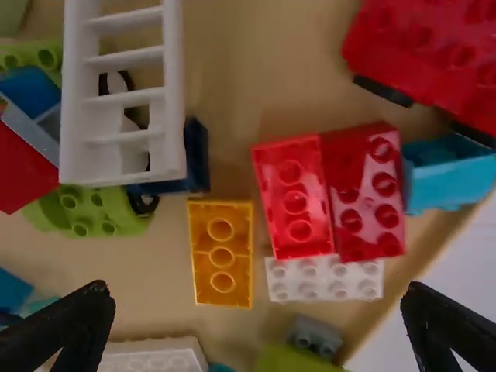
- To drag the white brick at pixel (324, 279) toward the middle of the image, which side of it do you hold, left or right?
- left
- Which side of the orange-yellow brick at pixel (221, 255) is the inner side, facing the white brick at pixel (324, 279), in the image, left or right?
- right
